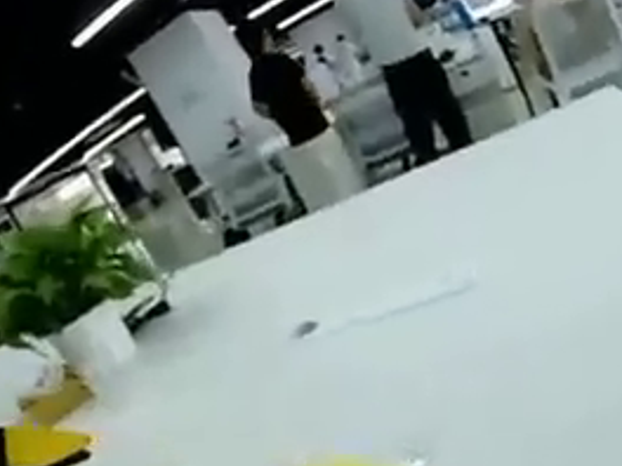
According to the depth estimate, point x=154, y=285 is 1.24 metres from the camera.
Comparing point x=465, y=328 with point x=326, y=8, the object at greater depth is point x=326, y=8.
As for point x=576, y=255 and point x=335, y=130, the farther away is point x=335, y=130.
